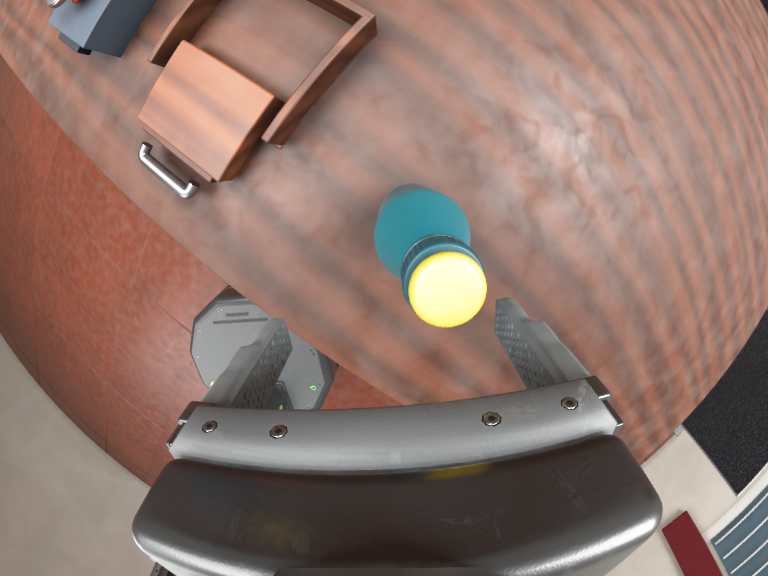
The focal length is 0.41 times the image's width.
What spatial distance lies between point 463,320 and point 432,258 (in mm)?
24

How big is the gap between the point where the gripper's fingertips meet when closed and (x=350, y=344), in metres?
0.15

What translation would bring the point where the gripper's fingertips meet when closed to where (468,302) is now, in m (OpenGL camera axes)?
(0.024, 0.015, 0.063)

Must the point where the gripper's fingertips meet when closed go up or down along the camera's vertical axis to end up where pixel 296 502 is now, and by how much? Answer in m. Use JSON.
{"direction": "down", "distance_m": 0.021}

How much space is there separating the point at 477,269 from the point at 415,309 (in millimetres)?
24

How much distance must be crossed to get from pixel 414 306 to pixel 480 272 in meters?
0.02

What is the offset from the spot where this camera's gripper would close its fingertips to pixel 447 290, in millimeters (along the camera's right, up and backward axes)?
(17, 19, 65)

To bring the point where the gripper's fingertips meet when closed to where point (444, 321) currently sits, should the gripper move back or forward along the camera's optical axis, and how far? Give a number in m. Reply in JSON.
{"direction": "back", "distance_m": 0.061}

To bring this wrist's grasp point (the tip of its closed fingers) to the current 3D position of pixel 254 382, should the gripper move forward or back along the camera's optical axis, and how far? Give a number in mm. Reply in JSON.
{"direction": "back", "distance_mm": 46}

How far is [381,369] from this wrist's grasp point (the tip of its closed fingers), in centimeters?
16.2

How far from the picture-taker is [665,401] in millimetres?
345

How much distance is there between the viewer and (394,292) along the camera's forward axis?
0.922ft

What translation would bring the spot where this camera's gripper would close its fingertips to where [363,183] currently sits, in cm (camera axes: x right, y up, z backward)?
(-2.0, 10.5, -8.4)

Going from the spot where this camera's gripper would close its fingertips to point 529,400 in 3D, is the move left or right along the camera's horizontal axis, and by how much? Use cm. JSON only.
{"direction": "right", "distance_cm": 3.2}

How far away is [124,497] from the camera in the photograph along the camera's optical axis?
61.17 inches

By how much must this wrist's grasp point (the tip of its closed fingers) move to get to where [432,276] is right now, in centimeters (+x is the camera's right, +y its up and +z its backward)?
(1.2, 2.3, 6.6)

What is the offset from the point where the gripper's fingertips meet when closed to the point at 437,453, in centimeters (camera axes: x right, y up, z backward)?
(0.8, -1.4, 10.4)

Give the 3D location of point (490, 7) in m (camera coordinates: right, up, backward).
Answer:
(0.092, 0.243, -0.184)

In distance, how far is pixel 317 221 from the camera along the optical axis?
0.849ft

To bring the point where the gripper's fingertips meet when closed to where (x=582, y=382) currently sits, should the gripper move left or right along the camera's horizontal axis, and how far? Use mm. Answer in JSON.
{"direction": "right", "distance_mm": 49}
